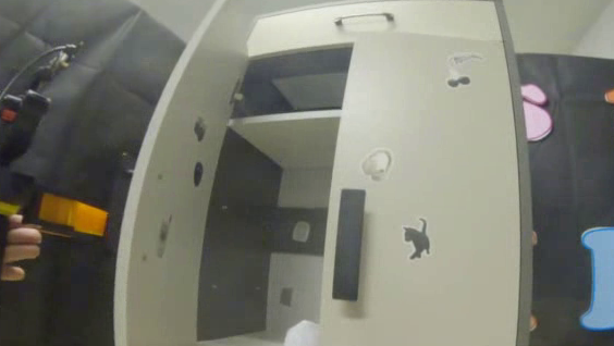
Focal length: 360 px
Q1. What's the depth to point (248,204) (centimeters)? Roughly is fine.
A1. Looks like 73 cm.

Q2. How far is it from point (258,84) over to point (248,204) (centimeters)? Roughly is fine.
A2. They're about 29 cm apart.

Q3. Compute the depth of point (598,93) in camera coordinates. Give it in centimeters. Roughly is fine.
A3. 80 cm from the camera.

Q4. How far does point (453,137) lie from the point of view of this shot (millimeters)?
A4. 434 mm from the camera.

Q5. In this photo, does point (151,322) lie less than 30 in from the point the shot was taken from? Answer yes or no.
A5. yes

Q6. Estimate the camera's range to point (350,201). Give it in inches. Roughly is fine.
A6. The depth is 16 in.

